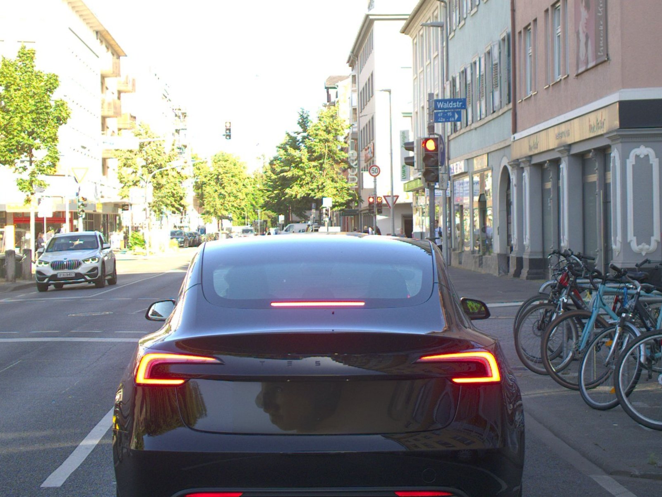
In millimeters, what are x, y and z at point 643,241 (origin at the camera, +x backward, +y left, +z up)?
(-27260, -5991, 137)

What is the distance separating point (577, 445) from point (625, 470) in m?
1.16

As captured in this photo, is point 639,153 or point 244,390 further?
point 639,153

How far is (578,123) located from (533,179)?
6.42 metres

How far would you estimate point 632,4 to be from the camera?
2745cm

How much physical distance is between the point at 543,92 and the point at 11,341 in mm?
22122

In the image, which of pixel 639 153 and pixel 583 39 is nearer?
pixel 639 153

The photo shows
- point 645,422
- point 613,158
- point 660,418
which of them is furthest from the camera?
point 613,158

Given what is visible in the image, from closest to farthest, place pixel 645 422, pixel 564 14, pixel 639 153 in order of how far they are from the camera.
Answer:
1. pixel 645 422
2. pixel 639 153
3. pixel 564 14

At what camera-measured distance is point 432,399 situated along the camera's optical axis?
18.8 feet

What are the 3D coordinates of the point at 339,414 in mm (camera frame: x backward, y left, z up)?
(-5744, -33, -668)

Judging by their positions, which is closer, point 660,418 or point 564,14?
point 660,418

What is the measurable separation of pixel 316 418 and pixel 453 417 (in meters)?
0.56

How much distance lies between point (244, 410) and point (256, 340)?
11.3 inches

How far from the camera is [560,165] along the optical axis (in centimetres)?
3516

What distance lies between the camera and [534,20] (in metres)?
38.5

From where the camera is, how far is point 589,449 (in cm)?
954

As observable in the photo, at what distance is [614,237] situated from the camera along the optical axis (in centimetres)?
3007

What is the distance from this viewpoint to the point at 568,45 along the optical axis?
112ft

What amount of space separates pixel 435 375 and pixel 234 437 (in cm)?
86

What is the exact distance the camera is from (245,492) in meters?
5.68

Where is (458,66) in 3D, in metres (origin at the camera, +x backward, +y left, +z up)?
(-56.24, -5.06, 7.18)

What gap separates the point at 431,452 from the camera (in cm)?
568
